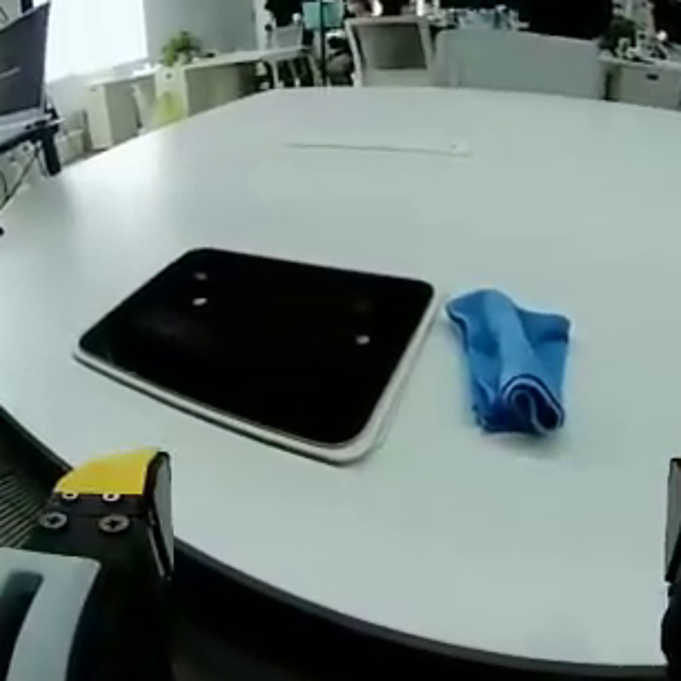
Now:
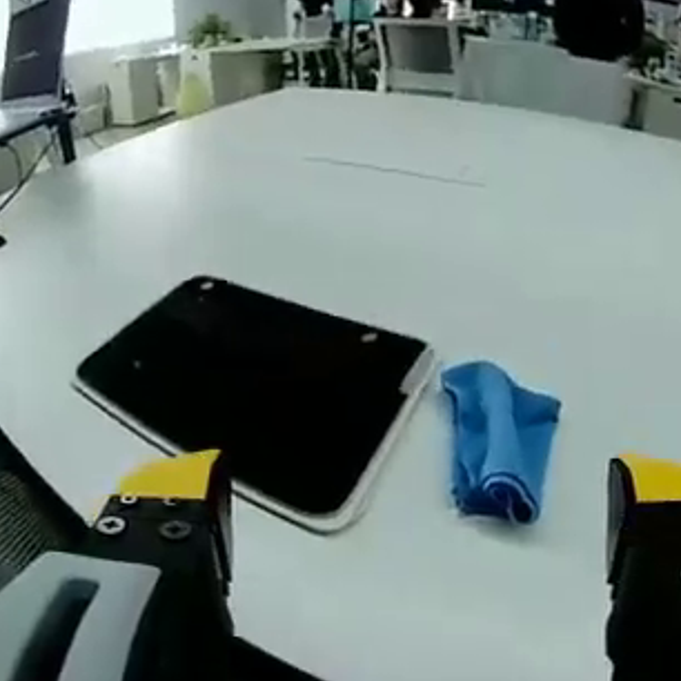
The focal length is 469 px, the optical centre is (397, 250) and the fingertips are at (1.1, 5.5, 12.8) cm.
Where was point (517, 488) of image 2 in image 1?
[539, 390]
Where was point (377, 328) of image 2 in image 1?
[377, 278]
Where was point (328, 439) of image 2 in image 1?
[338, 375]
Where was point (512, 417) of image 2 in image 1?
[523, 335]
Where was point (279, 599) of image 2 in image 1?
[300, 536]
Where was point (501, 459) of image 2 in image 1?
[519, 365]
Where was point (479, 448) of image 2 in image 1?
[494, 367]
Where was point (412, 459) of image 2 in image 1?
[427, 383]
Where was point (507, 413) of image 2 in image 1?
[518, 332]
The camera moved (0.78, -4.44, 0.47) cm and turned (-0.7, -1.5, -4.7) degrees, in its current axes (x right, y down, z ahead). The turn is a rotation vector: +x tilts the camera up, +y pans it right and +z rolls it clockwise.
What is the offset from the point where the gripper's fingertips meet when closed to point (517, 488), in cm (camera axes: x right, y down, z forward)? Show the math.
Match in image 1: (539, 390)
Lens distortion: too large to triangulate
Estimated depth ~ 19.1 cm
Right of the camera ~ 5.5 cm
Down from the camera ~ 11.0 cm
From the fingertips = (right, down, depth) - fingertips = (5.5, 11.0, 19.1) - (1.1, 5.5, 12.8) = (4.4, 5.5, 6.3) cm
Would the fingertips close on that exact spot? no
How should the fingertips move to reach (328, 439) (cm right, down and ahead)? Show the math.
Match in image 1: (338, 375)
Lens distortion: too large to triangulate
Estimated depth ~ 25.0 cm
Right of the camera ~ -3.9 cm
Down from the camera ~ 10.8 cm
From the fingertips = (right, down, depth) - fingertips = (-3.9, 10.8, 25.0) - (1.1, 5.5, 12.8) = (-5.0, 5.3, 12.2) cm
Would the fingertips close on that exact spot? no
